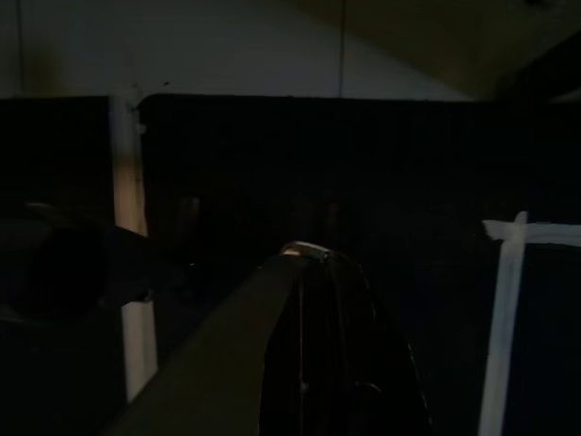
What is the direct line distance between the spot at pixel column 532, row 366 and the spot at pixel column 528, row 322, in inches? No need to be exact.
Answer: 3 in.
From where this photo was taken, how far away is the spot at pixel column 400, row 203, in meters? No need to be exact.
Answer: 0.62 m.
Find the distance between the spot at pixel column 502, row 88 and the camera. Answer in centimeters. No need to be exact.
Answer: 58 cm.
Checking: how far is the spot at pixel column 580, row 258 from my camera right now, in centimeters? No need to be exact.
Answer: 59 cm.
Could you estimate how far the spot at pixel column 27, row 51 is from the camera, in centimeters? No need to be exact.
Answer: 69 cm.
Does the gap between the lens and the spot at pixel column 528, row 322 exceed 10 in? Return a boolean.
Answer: True
